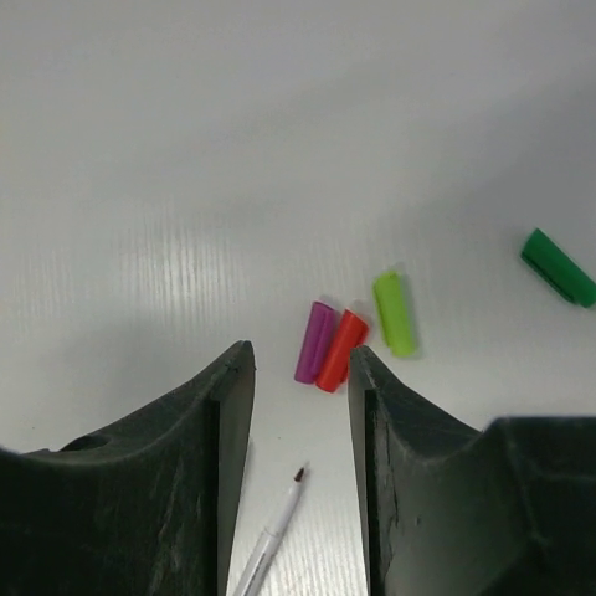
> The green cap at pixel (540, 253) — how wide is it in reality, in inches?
0.5in
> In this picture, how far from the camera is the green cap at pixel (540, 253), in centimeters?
22.2cm
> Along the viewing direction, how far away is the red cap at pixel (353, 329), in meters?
0.243m
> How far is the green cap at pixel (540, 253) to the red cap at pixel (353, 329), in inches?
3.7in
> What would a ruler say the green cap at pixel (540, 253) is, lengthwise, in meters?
0.040m
